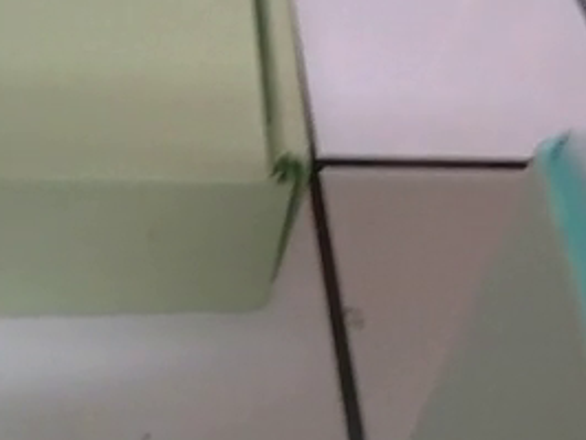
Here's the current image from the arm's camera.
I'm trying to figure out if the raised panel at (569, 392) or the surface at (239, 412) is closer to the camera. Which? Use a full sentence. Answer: Measured from the camera, the closer of the raised panel at (569, 392) and the surface at (239, 412) is the raised panel at (569, 392).
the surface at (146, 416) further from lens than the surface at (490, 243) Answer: no
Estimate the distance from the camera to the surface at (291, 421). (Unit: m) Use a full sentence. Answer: The picture puts the surface at (291, 421) at a depth of 0.175 m.
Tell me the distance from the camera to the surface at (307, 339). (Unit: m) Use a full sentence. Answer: Along the camera's viewing axis, the surface at (307, 339) is 0.187 m out.
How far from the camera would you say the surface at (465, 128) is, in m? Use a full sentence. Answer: The distance from the camera to the surface at (465, 128) is 0.231 m.
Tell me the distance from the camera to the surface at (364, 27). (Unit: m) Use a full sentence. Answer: The distance from the camera to the surface at (364, 27) comes out to 0.250 m.
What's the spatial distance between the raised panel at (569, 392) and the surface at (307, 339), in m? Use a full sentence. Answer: The surface at (307, 339) lies at a distance from the raised panel at (569, 392) of about 0.112 m.
